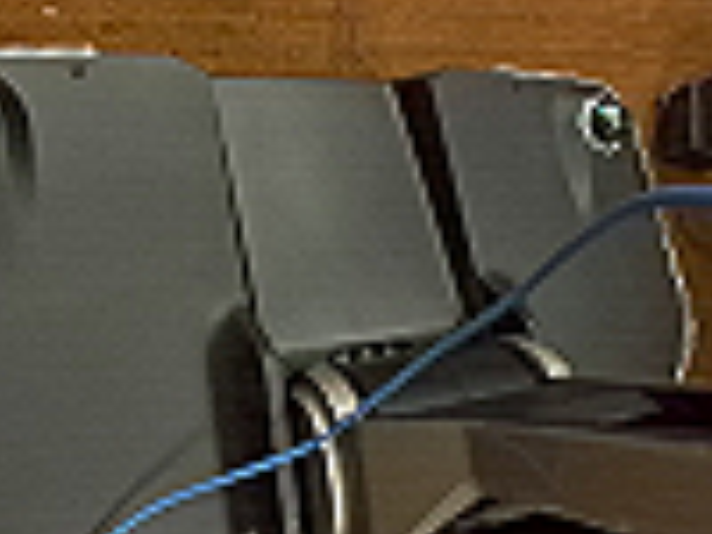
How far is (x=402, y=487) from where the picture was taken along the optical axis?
31.3 cm

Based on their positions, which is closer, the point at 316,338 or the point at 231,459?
the point at 231,459

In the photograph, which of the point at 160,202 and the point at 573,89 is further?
the point at 573,89

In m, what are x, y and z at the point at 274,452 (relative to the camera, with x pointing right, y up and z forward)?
(-0.051, -0.117, 0.401)

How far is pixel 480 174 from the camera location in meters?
0.550

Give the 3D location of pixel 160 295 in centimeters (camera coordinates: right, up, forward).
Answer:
(-12.6, -1.9, 41.4)

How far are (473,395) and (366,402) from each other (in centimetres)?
7.7

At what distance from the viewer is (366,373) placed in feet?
1.238

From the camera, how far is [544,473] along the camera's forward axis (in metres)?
0.238

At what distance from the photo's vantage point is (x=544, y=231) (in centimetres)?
56.4

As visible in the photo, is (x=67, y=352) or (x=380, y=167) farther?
(x=380, y=167)

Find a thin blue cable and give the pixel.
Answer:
(466, 338)

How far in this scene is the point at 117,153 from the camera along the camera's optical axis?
43.0cm

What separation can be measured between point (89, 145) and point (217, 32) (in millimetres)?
348

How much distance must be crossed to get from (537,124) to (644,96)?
45.6 centimetres

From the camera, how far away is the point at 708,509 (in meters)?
0.181

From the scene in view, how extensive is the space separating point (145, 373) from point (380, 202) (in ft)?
0.792

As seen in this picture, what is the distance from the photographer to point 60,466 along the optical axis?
1.210ft
